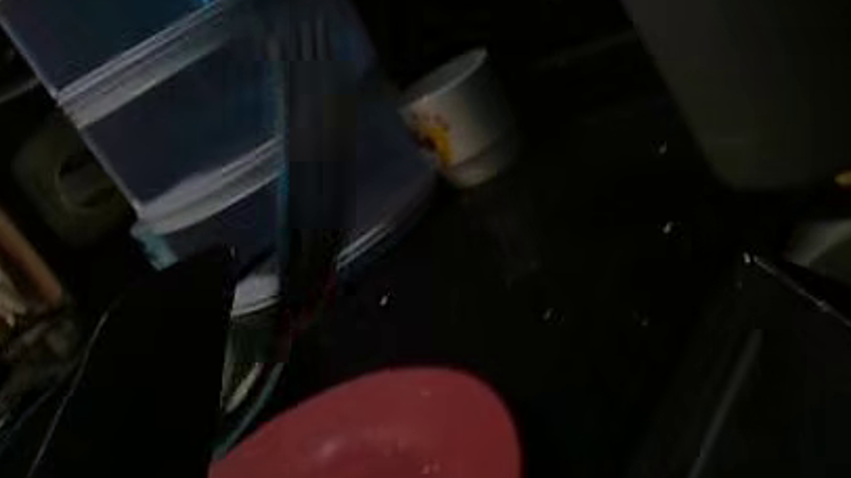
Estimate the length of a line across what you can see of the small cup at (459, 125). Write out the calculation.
True span ≈ 7.0 cm
Opposite edges: (422, 144), (506, 102)
Apparent span = √((506 − 422)² + (144 − 102)²) = 94 px
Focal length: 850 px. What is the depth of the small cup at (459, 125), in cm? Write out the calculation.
Depth = focal length × true span ÷ apparent span = 850 × 7.0 ÷ 94 = 63.3 cm
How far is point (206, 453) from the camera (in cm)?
8.9
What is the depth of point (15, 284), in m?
0.838
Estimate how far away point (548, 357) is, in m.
0.399
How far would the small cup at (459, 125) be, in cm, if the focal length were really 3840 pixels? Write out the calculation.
Depth = focal length × true span ÷ apparent span = 3840 × 7.0 ÷ 94 = 286.0 cm
